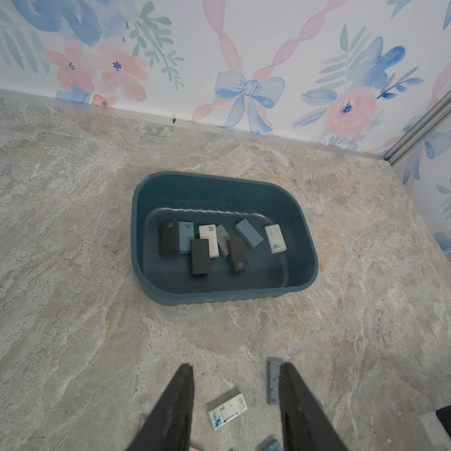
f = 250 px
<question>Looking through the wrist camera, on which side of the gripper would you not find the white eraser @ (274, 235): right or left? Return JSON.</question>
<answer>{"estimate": "left"}</answer>
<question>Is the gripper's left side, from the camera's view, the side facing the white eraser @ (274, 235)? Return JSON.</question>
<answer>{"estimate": "no"}</answer>
